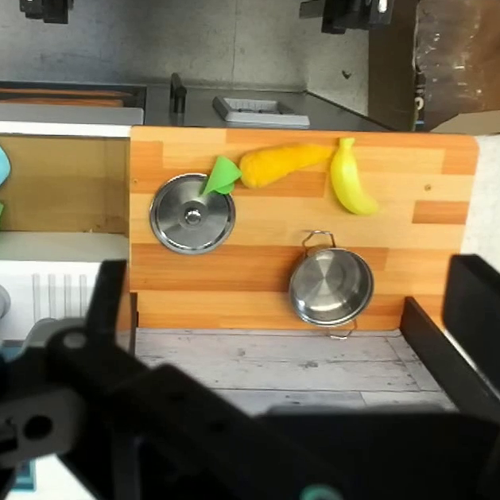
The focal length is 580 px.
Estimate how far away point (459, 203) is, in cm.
66.7
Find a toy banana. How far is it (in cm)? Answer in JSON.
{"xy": [349, 180], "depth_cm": 63.7}
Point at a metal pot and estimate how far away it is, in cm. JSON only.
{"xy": [331, 288], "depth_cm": 69.6}
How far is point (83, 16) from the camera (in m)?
1.165
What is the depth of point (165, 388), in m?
0.095
